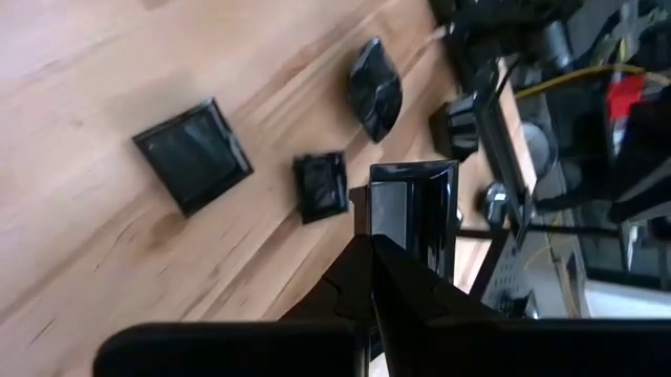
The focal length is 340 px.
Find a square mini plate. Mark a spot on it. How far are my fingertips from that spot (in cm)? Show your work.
Where the fingertips would meet: pixel (374, 246), depth ~ 10.9 cm
Square mini plate: pixel (190, 147), depth ~ 23.3 cm
Forward = object depth - fingertip depth = 23.3 - 10.9 = 12.4 cm
Right of the fingertips ~ -11.5 cm
Down from the fingertips ~ -4.7 cm
Straight-line distance = sqrt(forward**2 + right**2 + down**2) = sqrt(12.4**2 + (-11.5)**2 + (-4.7)**2) = 17.6 cm
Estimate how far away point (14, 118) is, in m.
0.180
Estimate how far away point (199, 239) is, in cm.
25.0
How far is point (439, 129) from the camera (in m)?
0.453
